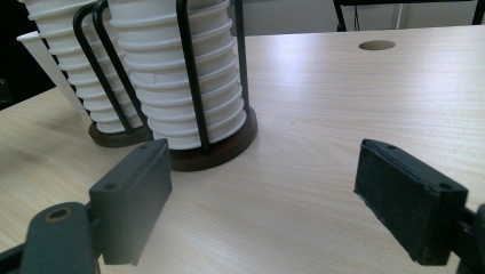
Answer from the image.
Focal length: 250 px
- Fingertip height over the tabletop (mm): 63
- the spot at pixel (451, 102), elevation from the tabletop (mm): 0
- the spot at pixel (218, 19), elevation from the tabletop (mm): 105
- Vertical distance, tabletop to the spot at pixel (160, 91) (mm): 69
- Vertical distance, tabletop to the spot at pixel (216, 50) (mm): 86
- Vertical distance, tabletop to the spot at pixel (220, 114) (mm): 39
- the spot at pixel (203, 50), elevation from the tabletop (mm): 90
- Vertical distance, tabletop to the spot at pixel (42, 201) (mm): 0
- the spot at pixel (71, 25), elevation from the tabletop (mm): 117
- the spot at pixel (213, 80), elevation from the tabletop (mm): 67
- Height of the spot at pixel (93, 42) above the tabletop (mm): 102
